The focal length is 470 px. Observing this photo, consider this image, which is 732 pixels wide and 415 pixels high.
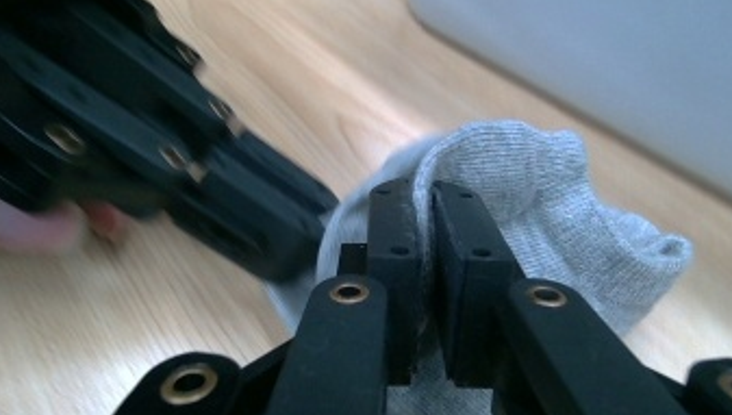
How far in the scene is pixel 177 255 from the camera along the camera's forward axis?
0.157 meters

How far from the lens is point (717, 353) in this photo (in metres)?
0.128

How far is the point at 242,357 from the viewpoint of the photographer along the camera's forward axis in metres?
0.135

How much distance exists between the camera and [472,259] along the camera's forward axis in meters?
0.073

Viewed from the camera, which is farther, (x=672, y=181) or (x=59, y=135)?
(x=672, y=181)

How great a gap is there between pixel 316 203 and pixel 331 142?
55mm

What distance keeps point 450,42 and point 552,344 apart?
0.596 feet

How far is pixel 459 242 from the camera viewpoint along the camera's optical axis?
78 millimetres

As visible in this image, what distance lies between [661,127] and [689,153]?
13 millimetres

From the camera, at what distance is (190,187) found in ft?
0.385

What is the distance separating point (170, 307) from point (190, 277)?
11 mm

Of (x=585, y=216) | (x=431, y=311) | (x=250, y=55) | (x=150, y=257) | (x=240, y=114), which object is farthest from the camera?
(x=250, y=55)

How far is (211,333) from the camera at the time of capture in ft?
0.462

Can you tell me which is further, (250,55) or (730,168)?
(250,55)

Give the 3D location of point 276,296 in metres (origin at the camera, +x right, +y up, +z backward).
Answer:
(-0.026, -0.026, -0.139)

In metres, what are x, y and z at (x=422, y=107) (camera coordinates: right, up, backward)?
(0.023, 0.041, -0.191)

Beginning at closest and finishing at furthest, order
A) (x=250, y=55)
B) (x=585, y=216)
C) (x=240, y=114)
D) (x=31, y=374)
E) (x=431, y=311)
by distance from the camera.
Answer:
(x=431, y=311) < (x=585, y=216) < (x=31, y=374) < (x=240, y=114) < (x=250, y=55)

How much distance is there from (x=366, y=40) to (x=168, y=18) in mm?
101

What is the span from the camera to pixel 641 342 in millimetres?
124

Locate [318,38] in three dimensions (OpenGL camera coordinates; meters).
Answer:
(-0.022, 0.080, -0.221)

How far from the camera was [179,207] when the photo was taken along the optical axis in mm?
119

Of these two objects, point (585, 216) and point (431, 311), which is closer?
point (431, 311)

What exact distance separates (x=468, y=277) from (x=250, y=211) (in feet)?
0.219
